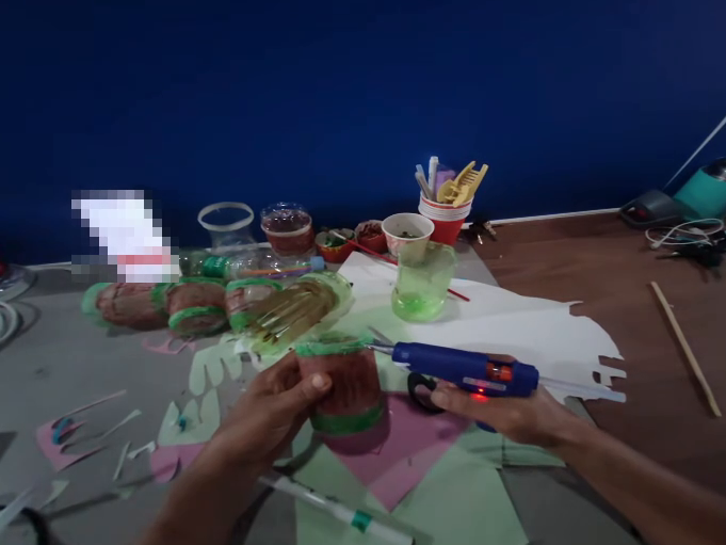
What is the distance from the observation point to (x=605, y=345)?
1.268 feet

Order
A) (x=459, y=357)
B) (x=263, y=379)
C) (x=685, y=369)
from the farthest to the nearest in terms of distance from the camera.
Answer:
(x=685, y=369), (x=263, y=379), (x=459, y=357)

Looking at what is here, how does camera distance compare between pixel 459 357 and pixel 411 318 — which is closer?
pixel 459 357

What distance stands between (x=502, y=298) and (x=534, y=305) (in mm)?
42

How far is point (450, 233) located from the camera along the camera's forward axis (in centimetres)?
49.8

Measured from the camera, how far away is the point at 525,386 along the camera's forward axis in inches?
9.01

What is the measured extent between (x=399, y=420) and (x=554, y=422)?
15.2cm

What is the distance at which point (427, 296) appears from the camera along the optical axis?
0.417 m

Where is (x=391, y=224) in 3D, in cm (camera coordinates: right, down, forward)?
(4.6, -9.6, 50.6)

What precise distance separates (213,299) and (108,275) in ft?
0.716

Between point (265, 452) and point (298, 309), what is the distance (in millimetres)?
153

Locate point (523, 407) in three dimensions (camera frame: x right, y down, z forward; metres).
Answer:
(0.108, 0.119, 0.230)

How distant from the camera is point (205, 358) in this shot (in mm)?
420

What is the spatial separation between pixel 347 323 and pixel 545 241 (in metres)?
0.366

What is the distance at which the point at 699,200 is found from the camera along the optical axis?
509 millimetres

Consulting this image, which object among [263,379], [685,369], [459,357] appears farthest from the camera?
[685,369]

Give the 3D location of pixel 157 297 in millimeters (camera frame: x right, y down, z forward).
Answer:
(-237, 36, 429)

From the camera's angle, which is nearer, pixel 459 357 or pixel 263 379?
pixel 459 357

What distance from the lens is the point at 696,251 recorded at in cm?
49.1

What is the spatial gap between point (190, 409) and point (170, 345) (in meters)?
0.105

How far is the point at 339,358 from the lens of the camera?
283 millimetres

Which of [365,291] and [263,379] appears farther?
[365,291]

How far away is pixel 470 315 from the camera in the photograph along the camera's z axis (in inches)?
16.94
